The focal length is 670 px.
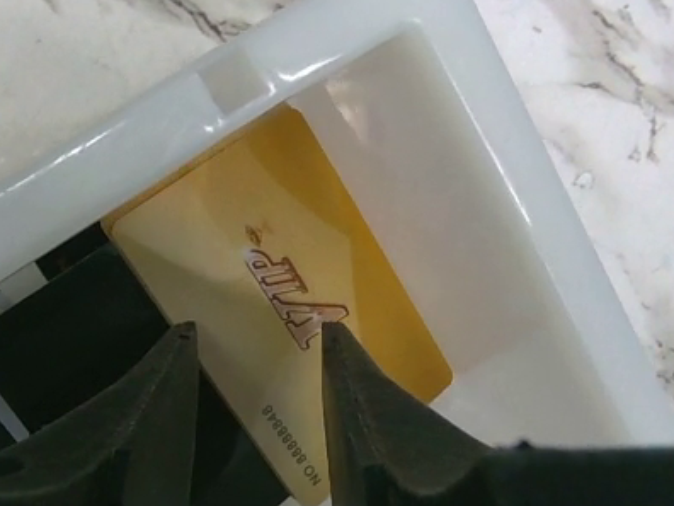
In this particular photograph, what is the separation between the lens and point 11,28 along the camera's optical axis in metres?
0.156

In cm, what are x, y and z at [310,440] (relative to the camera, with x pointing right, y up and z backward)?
(-0.7, -4.8, -17.0)

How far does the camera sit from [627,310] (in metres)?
0.228

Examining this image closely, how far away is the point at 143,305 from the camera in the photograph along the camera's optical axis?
0.158 m

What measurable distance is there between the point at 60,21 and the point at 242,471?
12.1cm

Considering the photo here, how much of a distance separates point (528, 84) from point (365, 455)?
159mm

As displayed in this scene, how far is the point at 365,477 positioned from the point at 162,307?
3.74 inches

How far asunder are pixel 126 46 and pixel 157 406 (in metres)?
0.104

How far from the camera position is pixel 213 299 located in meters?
0.159

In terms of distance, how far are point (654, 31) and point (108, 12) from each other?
6.78 inches

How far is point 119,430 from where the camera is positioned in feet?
0.286

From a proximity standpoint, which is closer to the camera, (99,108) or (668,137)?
(99,108)

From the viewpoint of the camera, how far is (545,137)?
0.695 ft

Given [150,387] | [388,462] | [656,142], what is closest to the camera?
[388,462]

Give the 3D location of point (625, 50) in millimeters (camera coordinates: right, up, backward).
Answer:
(93, 65, -220)

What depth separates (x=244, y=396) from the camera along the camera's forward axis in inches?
6.37

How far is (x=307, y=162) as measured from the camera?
0.557 ft

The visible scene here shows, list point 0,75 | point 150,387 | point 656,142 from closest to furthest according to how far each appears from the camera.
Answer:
point 150,387 < point 0,75 < point 656,142

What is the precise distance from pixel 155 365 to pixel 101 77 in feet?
0.279

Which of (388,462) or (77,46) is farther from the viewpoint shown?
(77,46)

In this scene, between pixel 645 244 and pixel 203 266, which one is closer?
pixel 203 266

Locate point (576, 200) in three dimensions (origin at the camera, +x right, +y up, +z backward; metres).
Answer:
(0.076, 0.017, -0.218)

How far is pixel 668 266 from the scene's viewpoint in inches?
9.18
